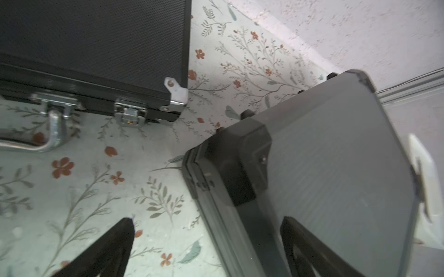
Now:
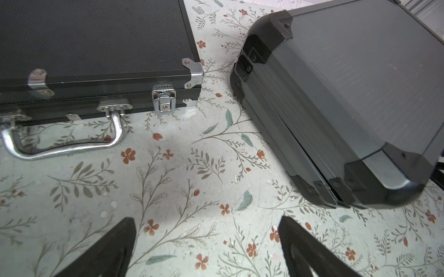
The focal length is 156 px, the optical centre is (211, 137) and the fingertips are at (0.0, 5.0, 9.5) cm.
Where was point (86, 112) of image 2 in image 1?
[15, 95]
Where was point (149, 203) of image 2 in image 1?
[72, 237]
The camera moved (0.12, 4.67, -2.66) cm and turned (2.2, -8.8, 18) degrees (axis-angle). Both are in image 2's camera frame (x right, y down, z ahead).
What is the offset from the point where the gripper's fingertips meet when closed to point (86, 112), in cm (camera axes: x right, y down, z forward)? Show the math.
In image 1: (15, 95)
Lens distortion: small
Without the rotation = (15, 95) rotated by (-2.2, 8.8, -18) degrees = (65, 156)
Parallax in y = 156 - 112 = 44 px
Pixels from centre = 156 - 137 = 19 px
Depth = (focal length * move down - pixels from centre * move ahead) / parallax = (156 * 4.67 - 19 * (-2.66)) / 44 = (728.52 - (-50.54)) / 44 = 779.06 / 44 = 17.7 cm
Right of the camera = (x - centre x) * depth / focal length = (86 - 211) * 17.7 / 156 = -14.2 cm
Down from the camera = (y - centre y) * depth / focal length = (112 - 137) * 17.7 / 156 = -2.8 cm
Offset = (right, down, depth) - fingertips = (-14.2, -2.8, 17.7) - (0.0, 5.0, 9.5) = (-14.2, -7.8, 8.2) cm
If I closed now, would that point be between the fingertips? no
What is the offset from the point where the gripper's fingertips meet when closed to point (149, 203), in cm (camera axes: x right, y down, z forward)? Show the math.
In image 1: (72, 237)
Lens distortion: small
Without the rotation = (72, 237) rotated by (-2.2, 8.8, -18) degrees = (141, 267)
Parallax in y = 267 - 203 = 64 px
Pixels from centre = 267 - 137 = 130 px
Depth = (focal length * move down - pixels from centre * move ahead) / parallax = (156 * 4.67 - 130 * (-2.66)) / 64 = (728.52 - (-345.8)) / 64 = 1074.32 / 64 = 16.8 cm
Right of the camera ≈ -6.6 cm
Down from the camera ≈ 6.7 cm
Offset = (right, down, depth) - fingertips = (-6.6, 6.7, 16.8) - (0.0, 5.0, 9.5) = (-6.6, 1.7, 7.3) cm
If I closed now, would that point be between the fingertips? no
